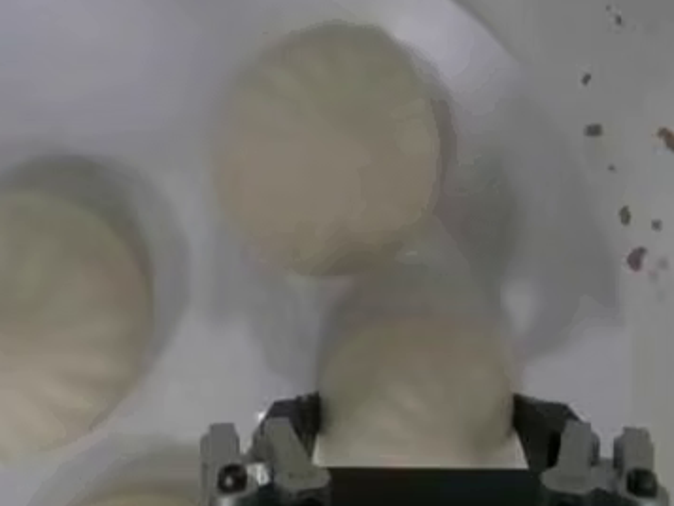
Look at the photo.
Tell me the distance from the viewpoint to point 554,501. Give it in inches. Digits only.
5.7
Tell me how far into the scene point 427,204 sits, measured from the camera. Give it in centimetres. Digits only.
23.1
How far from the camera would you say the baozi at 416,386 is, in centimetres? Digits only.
22.1
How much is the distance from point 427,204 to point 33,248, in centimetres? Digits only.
13.3
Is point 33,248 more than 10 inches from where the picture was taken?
no
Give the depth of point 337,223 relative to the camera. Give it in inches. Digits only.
8.8
